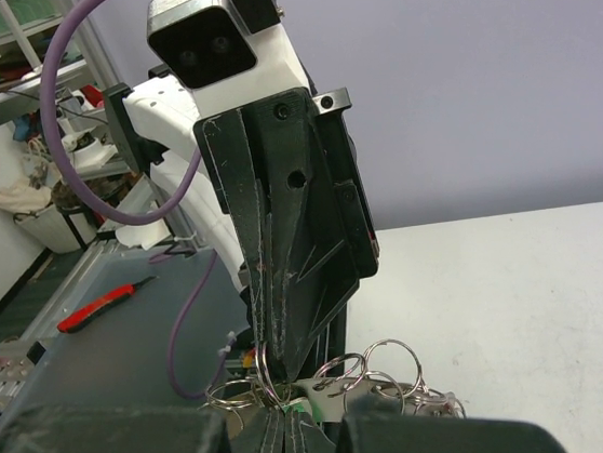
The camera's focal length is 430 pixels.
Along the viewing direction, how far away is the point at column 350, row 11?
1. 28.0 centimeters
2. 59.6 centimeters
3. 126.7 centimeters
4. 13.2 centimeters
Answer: 2
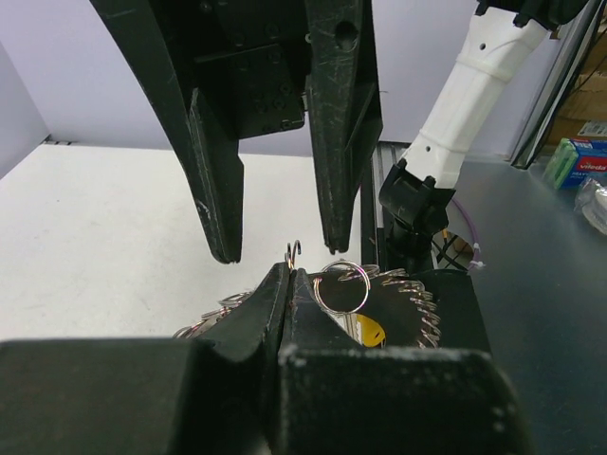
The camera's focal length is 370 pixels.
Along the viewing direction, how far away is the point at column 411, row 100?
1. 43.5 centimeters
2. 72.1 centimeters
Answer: 2
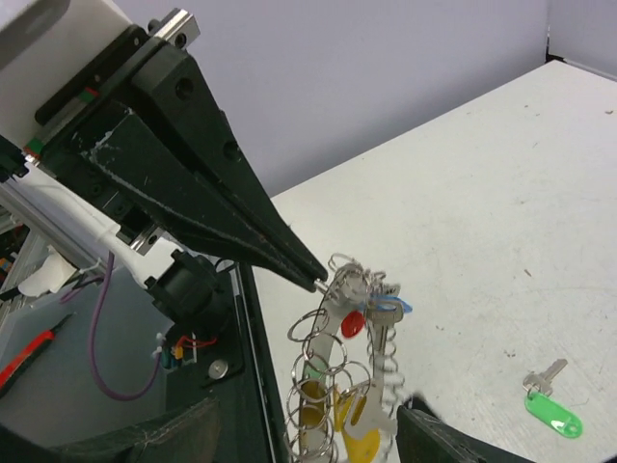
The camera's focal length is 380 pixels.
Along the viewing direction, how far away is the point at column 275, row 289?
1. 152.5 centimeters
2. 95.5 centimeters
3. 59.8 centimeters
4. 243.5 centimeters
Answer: 3
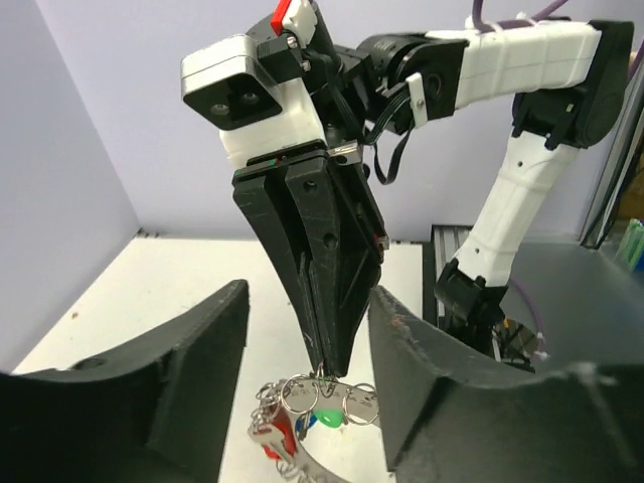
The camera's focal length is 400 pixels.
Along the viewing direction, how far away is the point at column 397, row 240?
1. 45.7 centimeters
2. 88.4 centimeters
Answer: 2
